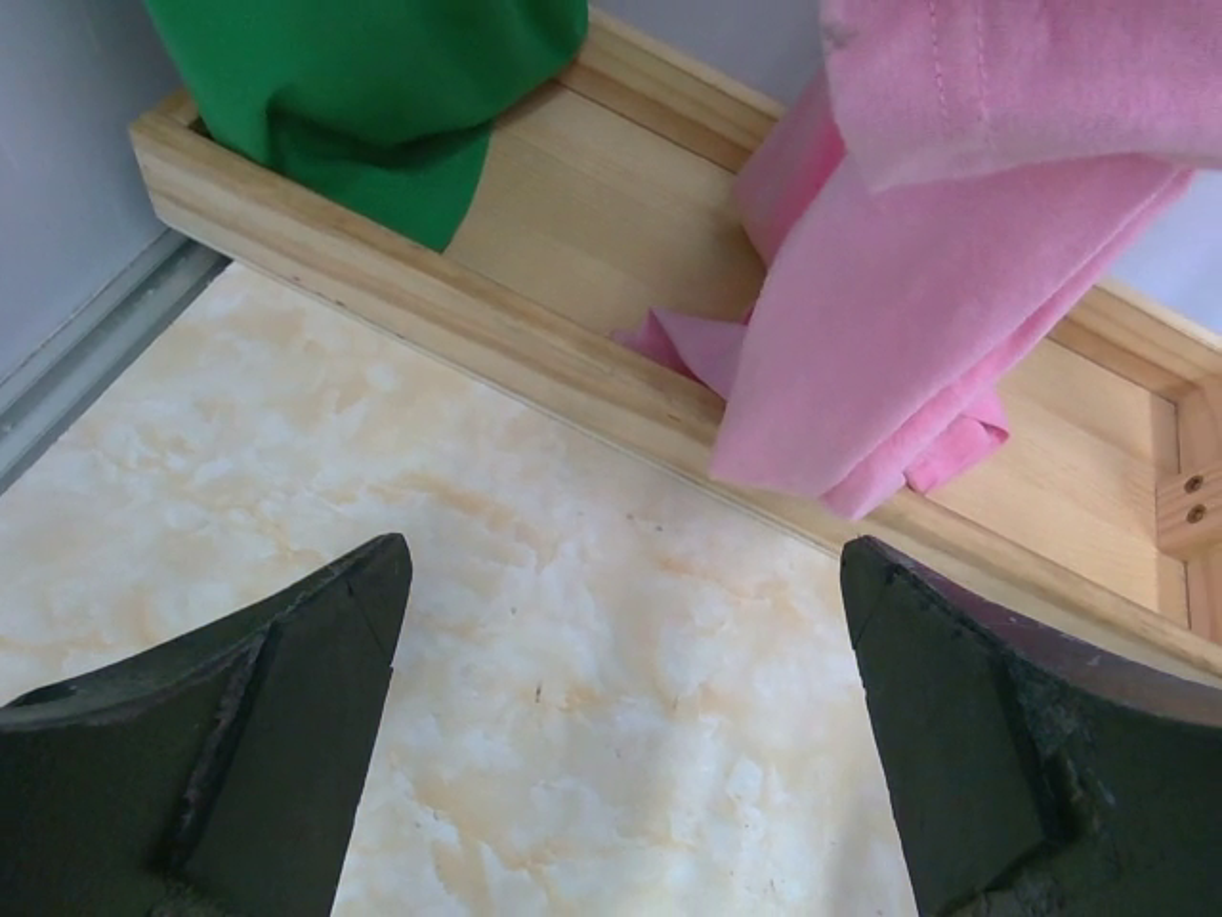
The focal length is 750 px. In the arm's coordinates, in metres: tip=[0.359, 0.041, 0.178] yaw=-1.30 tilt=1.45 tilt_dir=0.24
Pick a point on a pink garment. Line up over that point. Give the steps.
Pink garment: pixel (955, 249)
Spot straight below the gripper: (510, 733)
Gap right in the image ≈ 0.065 m
Gap up in the image ≈ 0.066 m
Image right, in the arm's axes = (cos(yaw), sin(yaw)) = (cos(-1.30), sin(-1.30)) = (0.267, -0.964)
Image up, in the arm's axes = (-sin(yaw), cos(yaw)) = (0.964, 0.267)
Move = gap right * image right + gap up * image up = 0.065 * (0.267, -0.964) + 0.066 * (0.964, 0.267) = (0.081, -0.045) m
Target = tip + move = (0.359, 0.041) + (0.081, -0.045) = (0.440, -0.004) m
Length of the move = sqrt(0.081^2 + (-0.045)^2) = 0.093 m
Lined up to begin with (within 0.02 m)? 0.093 >= 0.02, so no
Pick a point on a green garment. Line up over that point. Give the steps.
Green garment: pixel (363, 77)
Spot straight below the gripper: (510, 733)
Gap right in the image ≈ -0.097 m
Gap up in the image ≈ 0.233 m
Image right, in the arm's axes = (cos(yaw), sin(yaw)) = (cos(-1.30), sin(-1.30)) = (0.267, -0.964)
Image up, in the arm's axes = (-sin(yaw), cos(yaw)) = (0.964, 0.267)
Move = gap right * image right + gap up * image up = -0.097 * (0.267, -0.964) + 0.233 * (0.964, 0.267) = (0.199, 0.156) m
Target = tip + move = (0.359, 0.041) + (0.199, 0.156) = (0.558, 0.197) m
Length of the move = sqrt(0.199^2 + 0.156^2) = 0.253 m
Lined up to begin with (within 0.02 m)? 0.253 >= 0.02, so no
